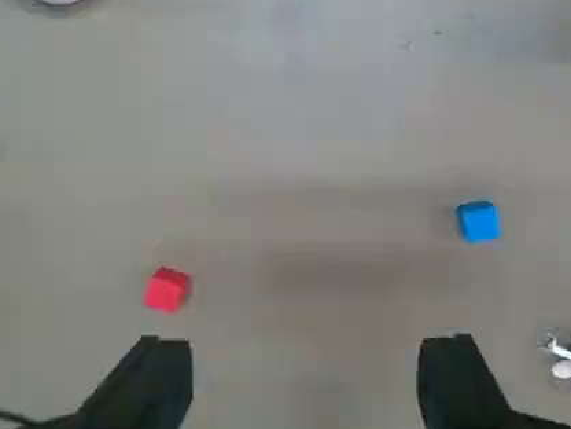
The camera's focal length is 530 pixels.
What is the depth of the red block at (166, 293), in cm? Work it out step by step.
Actual size ≈ 4.6 cm
Opposite edges: (161, 310), (175, 269)
Apparent size = √((175 − 161)² + (310 − 269)²) = 43 px
Distance = focal length × actual size / apparent size = 530 × 4.6 / 43 = 56.7 cm
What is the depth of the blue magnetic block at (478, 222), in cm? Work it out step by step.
Actual size ≈ 4.3 cm
Opposite edges: (475, 201), (481, 240)
Apparent size = √((481 − 475)² + (240 − 201)²) = 39 px
Distance = focal length × actual size / apparent size = 530 × 4.3 / 39 = 58.4 cm
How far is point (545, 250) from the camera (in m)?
0.612
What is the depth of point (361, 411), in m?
0.646
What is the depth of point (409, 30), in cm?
56.6
